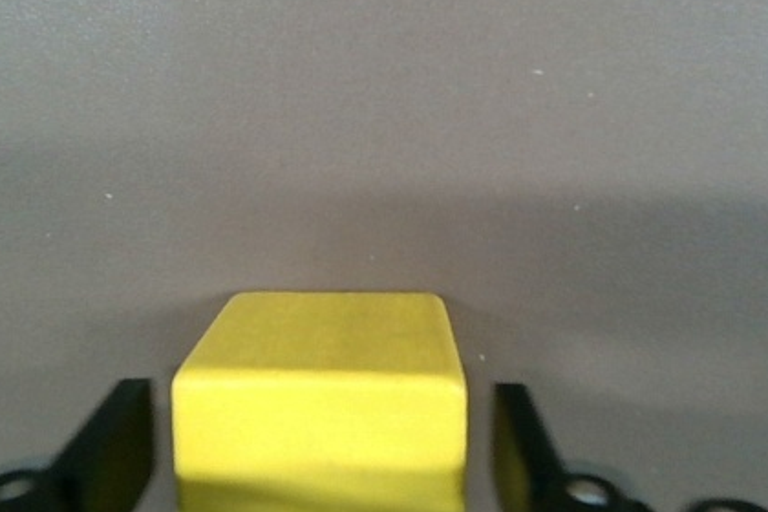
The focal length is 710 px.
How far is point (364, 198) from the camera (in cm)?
16.1
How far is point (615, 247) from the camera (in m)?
0.162
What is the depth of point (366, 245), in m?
0.162
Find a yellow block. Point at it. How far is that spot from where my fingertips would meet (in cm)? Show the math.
Where the fingertips would meet: pixel (329, 412), depth ~ 16.4 cm
Yellow block: pixel (320, 399), depth ~ 11.8 cm
Forward = object depth - fingertip depth = 11.8 - 16.4 = -4.6 cm
Right of the fingertips ~ 0.2 cm
Down from the fingertips ~ -1.9 cm
Total distance = sqrt(forward**2 + right**2 + down**2) = sqrt((-4.6)**2 + 0.2**2 + (-1.9)**2) = 5.0 cm
